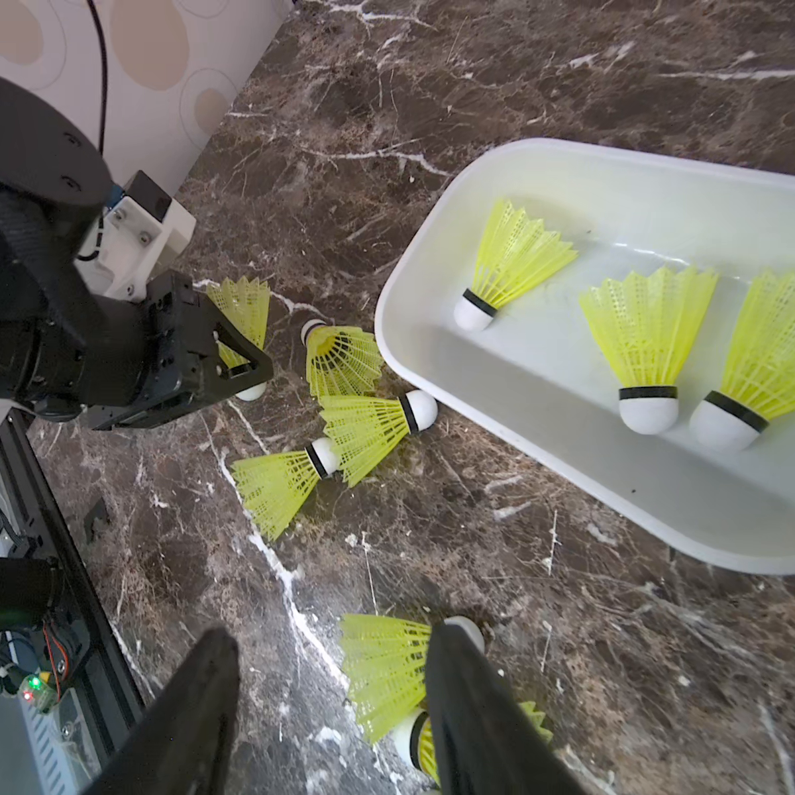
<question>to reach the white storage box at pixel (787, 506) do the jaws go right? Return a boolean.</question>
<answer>true</answer>
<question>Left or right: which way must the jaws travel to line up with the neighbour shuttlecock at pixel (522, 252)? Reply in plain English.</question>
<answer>Pretty sure it's right.</answer>
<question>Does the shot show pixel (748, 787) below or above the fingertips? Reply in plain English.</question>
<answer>In the shot, pixel (748, 787) is below the fingertips.</answer>
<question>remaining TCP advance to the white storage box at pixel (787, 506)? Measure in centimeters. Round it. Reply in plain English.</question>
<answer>Approx. 11 centimetres.</answer>
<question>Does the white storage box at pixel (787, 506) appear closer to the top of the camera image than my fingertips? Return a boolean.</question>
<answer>True.</answer>
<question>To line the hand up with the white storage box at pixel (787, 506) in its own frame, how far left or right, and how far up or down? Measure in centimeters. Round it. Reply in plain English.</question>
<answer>It's 22 centimetres to the right and 5 centimetres down in the gripper's frame.</answer>
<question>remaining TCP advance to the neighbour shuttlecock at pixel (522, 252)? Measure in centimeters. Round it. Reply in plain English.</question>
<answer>22 centimetres ahead.</answer>
